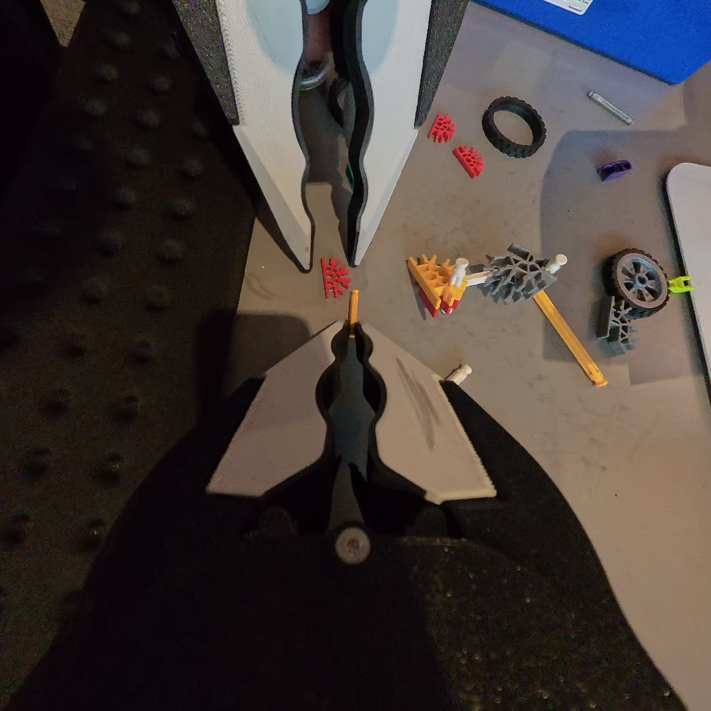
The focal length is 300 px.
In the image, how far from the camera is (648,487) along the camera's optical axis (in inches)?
6.67

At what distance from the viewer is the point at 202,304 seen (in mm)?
129

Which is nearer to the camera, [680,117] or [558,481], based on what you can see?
[558,481]

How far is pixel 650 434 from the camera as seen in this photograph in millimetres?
177

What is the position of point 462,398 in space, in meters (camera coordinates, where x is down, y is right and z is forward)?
(0.013, 0.032, 0.090)

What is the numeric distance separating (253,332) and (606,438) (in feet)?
0.673

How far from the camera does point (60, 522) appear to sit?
102 millimetres

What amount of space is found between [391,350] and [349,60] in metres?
0.108

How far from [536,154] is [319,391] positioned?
236mm

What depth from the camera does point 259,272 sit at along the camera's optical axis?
157 millimetres

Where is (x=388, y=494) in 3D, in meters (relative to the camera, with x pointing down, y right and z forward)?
(0.034, 0.008, 0.073)

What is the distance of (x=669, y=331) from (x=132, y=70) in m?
0.341

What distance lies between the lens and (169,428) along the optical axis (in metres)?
0.116

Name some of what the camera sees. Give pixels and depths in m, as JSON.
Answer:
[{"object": "worktop", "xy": [544, 430], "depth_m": 0.166}, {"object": "small red connector", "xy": [335, 277], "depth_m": 0.162}, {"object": "short orange rod", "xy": [353, 307], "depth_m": 0.156}]

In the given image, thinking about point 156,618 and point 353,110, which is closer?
point 156,618

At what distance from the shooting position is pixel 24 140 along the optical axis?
0.134m

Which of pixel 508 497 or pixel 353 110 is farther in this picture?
pixel 353 110

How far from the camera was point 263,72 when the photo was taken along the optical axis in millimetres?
97
